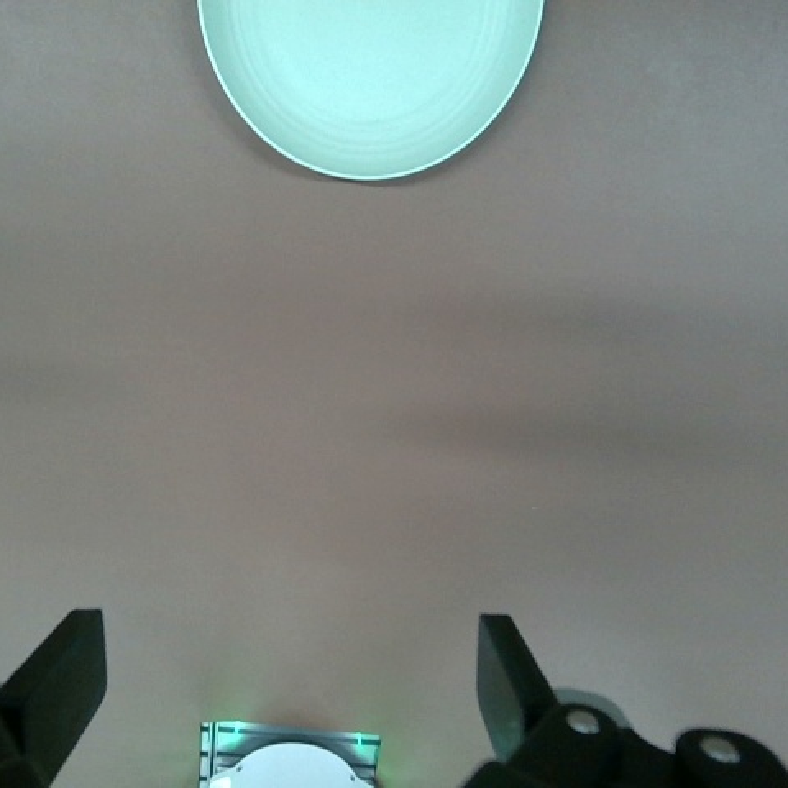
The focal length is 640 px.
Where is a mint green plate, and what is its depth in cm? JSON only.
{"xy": [365, 89], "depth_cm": 44.7}
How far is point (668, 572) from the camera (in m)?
0.60
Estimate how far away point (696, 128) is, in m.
0.46
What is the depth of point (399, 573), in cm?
60.1
